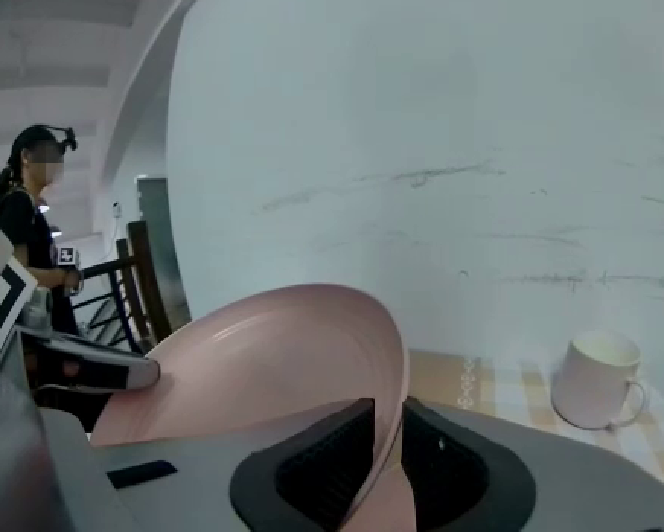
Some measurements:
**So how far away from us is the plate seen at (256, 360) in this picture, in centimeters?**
around 19.6 centimeters

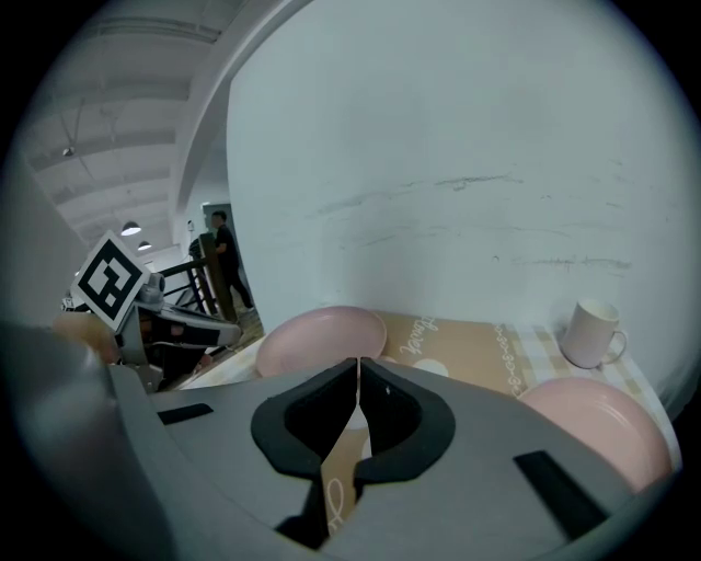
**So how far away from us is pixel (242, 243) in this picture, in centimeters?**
around 75.6 centimeters

